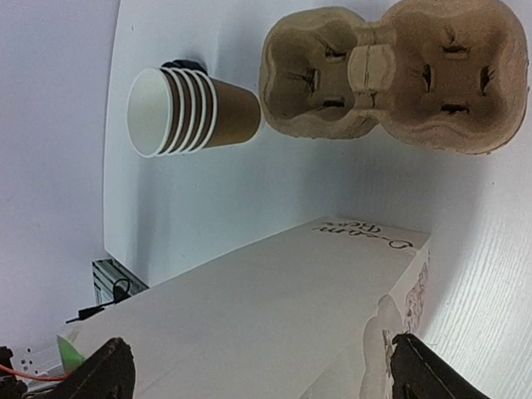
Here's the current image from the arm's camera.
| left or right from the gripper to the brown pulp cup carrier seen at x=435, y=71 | right |
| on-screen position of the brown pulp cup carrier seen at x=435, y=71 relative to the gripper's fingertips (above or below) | above |
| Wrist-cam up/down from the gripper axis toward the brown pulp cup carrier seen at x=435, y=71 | up |
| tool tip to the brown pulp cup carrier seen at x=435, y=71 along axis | 17.5 centimetres |
